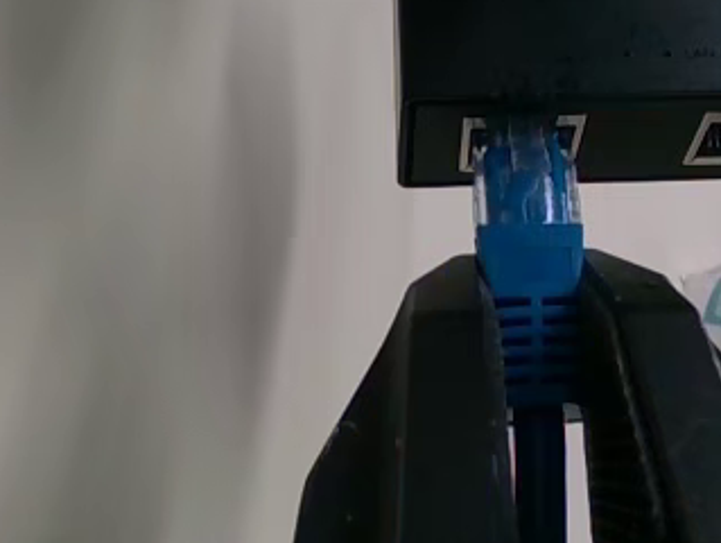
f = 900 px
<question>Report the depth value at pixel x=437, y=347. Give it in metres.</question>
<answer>0.08 metres</answer>
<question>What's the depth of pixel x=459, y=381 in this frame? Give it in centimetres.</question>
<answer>7 centimetres</answer>
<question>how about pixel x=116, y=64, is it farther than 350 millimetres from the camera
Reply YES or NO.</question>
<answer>NO</answer>
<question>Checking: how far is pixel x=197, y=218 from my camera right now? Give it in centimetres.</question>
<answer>20 centimetres</answer>
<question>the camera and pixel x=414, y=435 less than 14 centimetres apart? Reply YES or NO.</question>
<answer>YES</answer>
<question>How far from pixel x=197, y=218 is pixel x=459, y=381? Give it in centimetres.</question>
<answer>14 centimetres</answer>
